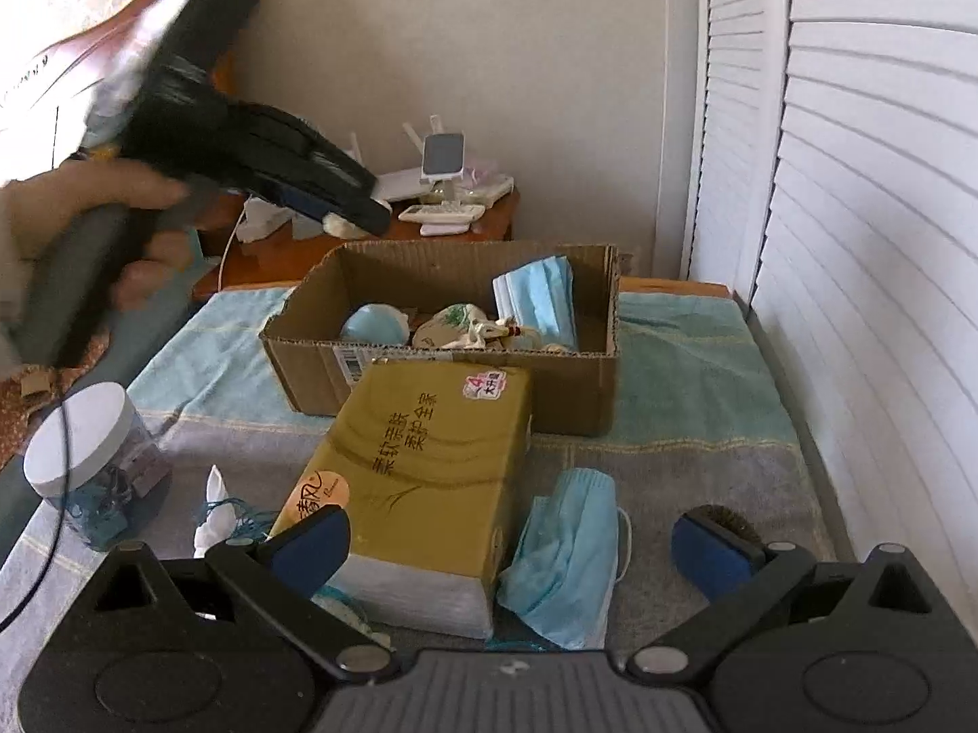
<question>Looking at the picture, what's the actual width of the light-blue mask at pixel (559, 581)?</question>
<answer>4.5 cm</answer>
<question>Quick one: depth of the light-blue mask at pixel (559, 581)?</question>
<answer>19.2 cm</answer>
